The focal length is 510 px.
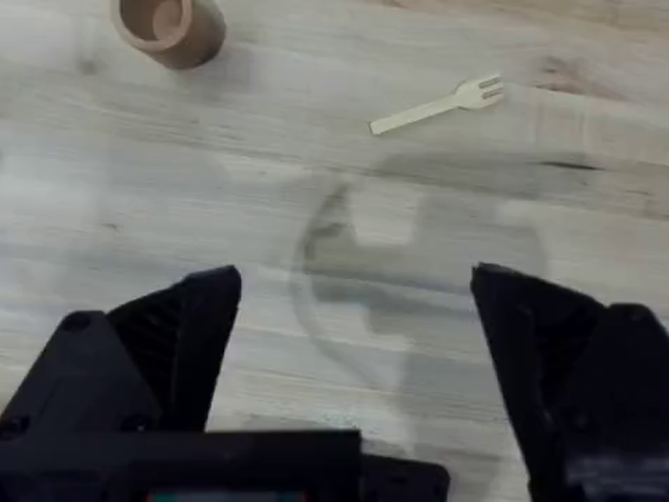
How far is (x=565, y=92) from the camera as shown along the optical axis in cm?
40.6

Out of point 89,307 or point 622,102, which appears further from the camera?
point 89,307

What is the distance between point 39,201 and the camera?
43.8 centimetres

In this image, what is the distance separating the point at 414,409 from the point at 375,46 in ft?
1.013

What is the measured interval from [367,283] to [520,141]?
173mm

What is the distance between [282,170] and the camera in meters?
0.426

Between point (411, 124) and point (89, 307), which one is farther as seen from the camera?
point (89, 307)

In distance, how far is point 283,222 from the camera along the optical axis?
43.1cm

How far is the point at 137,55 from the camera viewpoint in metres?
0.419

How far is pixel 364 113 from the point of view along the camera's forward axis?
0.417 meters

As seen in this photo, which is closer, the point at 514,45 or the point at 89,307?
the point at 514,45

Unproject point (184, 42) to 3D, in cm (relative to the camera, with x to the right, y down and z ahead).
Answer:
(-10.8, -15.1, 36.9)

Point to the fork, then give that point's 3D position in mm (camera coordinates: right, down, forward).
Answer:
(438,103), at (84, -119, 409)

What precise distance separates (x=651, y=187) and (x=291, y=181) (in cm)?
29.9

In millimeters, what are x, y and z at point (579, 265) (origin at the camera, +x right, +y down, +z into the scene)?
(206, 12, 423)

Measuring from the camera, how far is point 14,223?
0.441 metres

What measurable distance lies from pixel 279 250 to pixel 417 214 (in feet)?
0.395

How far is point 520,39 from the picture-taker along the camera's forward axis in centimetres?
40.3
